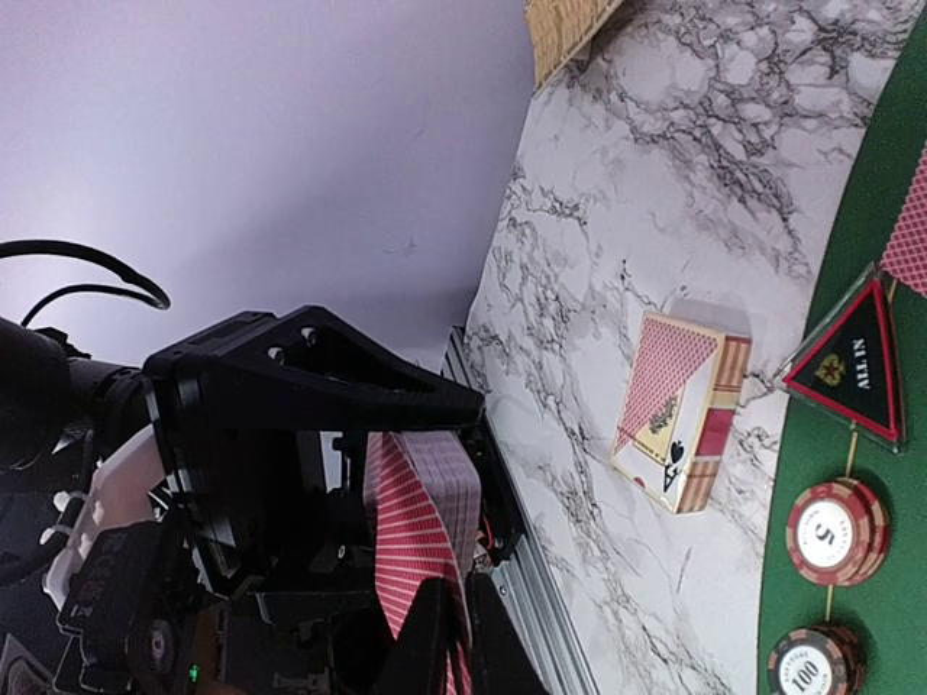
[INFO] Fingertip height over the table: 16 centimetres
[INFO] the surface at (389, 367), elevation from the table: 17 centimetres
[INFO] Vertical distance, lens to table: 19 centimetres
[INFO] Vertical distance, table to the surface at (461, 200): 3 centimetres
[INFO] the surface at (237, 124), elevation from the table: 30 centimetres
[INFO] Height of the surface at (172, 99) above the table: 37 centimetres
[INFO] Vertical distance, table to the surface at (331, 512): 18 centimetres
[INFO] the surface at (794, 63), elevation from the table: 0 centimetres
